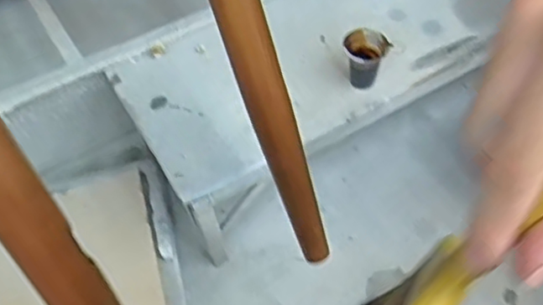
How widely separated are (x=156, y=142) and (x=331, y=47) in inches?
21.18

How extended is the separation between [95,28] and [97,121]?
56.4 cm

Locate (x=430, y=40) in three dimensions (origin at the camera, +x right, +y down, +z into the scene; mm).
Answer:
(462, -325, 1677)

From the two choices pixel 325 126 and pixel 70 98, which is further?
pixel 70 98

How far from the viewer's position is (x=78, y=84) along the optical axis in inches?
64.43

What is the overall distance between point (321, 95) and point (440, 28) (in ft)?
1.404

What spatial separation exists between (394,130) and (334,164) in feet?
0.735

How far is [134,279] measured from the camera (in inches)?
61.00

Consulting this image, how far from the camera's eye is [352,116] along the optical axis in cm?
150.6

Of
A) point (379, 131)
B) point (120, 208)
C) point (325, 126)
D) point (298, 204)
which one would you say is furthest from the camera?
point (379, 131)

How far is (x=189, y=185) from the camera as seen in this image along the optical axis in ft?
4.670

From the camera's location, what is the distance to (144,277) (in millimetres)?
1548

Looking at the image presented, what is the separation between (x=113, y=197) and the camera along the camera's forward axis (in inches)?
65.49

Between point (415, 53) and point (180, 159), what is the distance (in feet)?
2.456

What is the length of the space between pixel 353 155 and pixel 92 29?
3.400ft

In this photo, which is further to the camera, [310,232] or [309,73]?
[309,73]

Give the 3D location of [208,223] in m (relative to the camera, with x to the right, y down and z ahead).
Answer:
(-0.146, 0.168, 1.499)

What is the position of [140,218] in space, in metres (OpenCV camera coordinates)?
(-0.331, 0.166, 1.626)

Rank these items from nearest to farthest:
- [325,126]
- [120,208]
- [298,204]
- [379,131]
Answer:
[298,204]
[325,126]
[120,208]
[379,131]

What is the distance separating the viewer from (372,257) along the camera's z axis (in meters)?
1.676

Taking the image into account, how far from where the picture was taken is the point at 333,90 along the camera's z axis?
5.095ft

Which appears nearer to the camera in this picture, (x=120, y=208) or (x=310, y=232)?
(x=310, y=232)

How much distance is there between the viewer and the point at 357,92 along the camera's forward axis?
5.077ft
